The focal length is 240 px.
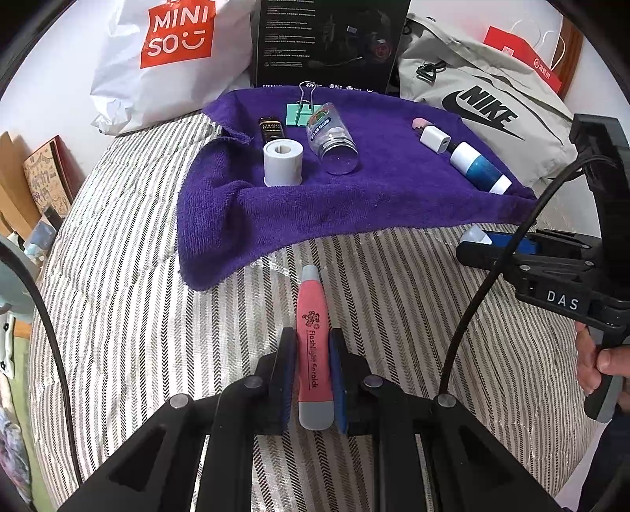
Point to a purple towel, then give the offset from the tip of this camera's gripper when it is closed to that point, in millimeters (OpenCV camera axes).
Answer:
(354,205), offset (28, -77, 16)

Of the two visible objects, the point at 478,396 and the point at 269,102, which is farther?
the point at 269,102

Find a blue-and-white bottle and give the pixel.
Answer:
(481, 169)

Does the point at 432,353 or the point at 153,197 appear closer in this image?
the point at 432,353

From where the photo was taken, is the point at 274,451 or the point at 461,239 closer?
the point at 274,451

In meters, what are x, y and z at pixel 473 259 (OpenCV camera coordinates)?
(0.123, -0.010, 0.153)

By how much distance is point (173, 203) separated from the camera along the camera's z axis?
6.70 inches

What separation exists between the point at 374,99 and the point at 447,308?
28.2 centimetres

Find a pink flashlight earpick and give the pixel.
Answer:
(312,347)

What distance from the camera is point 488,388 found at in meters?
0.12

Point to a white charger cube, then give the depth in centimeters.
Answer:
(434, 139), 23.4 centimeters

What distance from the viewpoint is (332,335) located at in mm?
111

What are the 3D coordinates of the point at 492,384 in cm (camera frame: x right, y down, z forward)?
(12.5, 7.7, 11.9)

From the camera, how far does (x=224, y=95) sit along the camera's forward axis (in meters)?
0.21

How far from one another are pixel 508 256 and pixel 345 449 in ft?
0.49

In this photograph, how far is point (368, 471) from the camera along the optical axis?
92mm

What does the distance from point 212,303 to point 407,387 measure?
0.12 metres

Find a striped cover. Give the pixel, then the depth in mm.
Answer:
(138, 315), 122 mm

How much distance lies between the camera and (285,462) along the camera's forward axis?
3.66 inches

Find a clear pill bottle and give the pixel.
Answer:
(333, 138)

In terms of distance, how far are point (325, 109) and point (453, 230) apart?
0.540 ft

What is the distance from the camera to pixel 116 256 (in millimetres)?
140

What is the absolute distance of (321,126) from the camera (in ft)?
0.61
